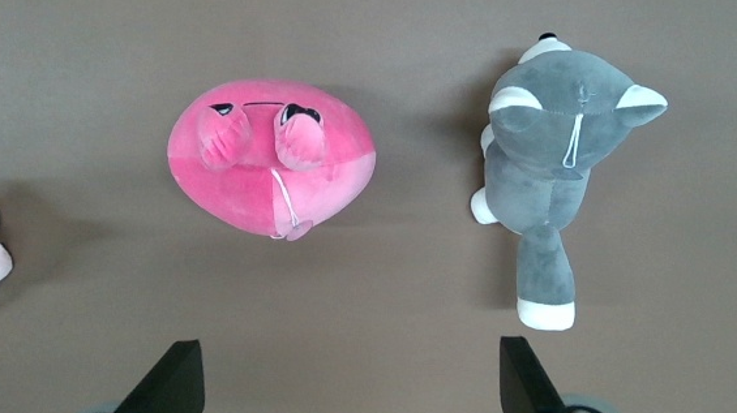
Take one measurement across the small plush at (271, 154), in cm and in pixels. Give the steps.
Real size ≈ 16.5 cm
Opposite edges: (184, 111), (355, 196)
Size in the image = √((355 - 184)² + (196 - 111)²) = 191 px
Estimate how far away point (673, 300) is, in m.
0.575
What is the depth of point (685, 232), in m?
0.566
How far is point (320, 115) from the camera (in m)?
0.392
